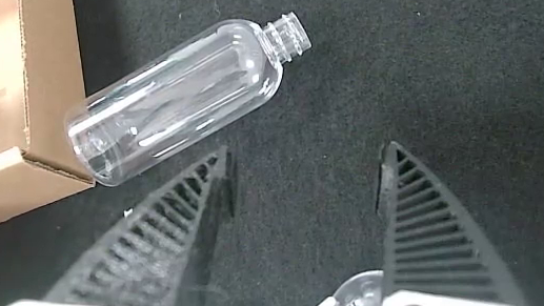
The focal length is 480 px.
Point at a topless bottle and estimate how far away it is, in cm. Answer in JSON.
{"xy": [184, 99], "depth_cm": 20.3}
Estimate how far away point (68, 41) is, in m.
0.263
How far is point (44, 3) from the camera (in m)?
0.247
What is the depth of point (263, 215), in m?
0.211
